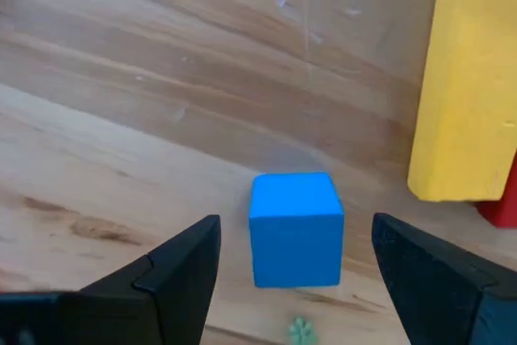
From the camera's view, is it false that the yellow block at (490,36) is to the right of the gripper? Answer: No
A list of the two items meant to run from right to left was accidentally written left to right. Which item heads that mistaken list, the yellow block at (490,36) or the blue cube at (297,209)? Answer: The blue cube
